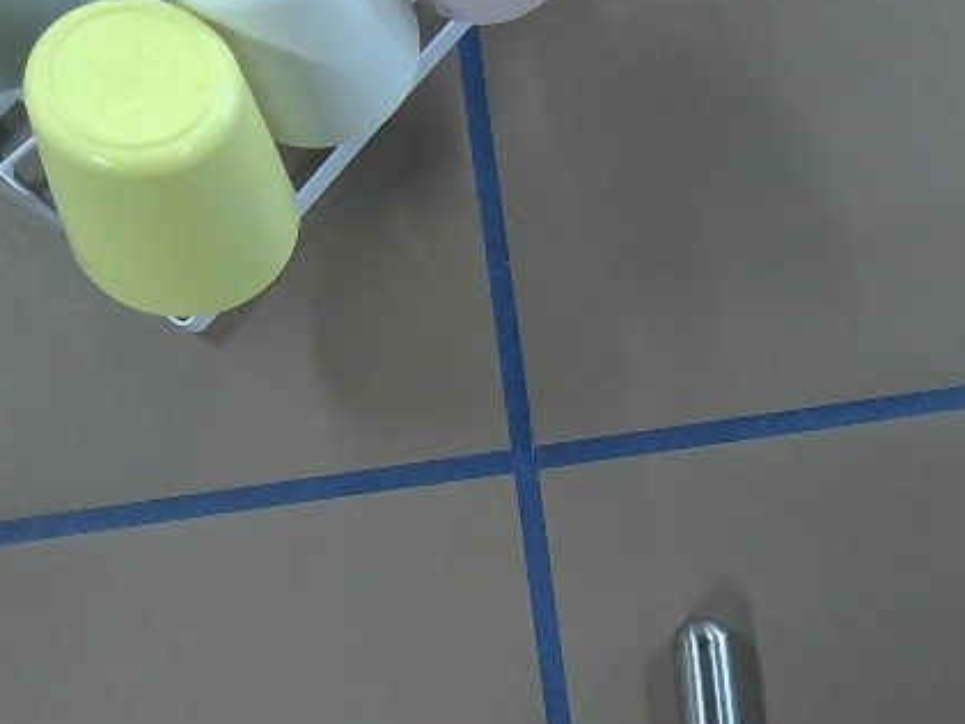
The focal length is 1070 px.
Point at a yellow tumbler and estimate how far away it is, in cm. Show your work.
Position in the image: (166, 175)
Endpoints: (92, 5), (220, 309)
Apparent size = sqrt((220 - 92)^2 + (309 - 5)^2) = 330 px
Physical size: about 9.8 cm
Depth = focal length * physical size / apparent size = 1070 * 9.8 / 330 = 31.8 cm
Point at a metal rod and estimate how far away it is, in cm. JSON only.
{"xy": [707, 656], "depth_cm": 41.9}
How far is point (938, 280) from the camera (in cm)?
45.0
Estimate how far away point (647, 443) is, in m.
0.44
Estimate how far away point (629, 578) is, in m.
0.44
